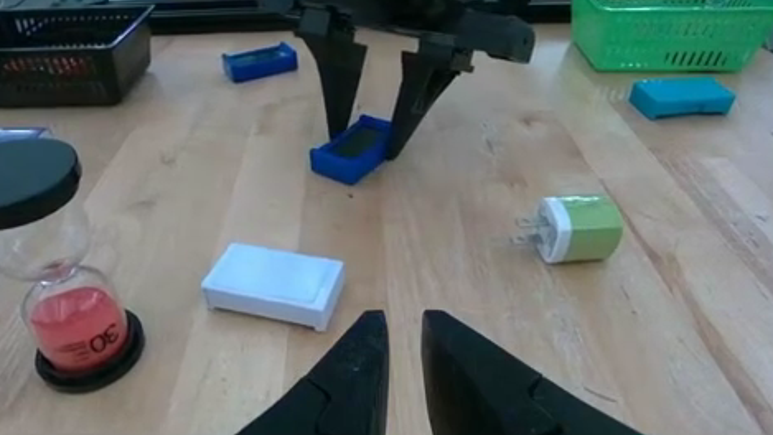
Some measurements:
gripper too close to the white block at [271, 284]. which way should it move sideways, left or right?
right
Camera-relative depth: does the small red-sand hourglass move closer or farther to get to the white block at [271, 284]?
farther
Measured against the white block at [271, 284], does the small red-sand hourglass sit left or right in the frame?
left
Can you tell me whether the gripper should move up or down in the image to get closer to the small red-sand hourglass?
up
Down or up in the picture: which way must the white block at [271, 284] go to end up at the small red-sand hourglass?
up
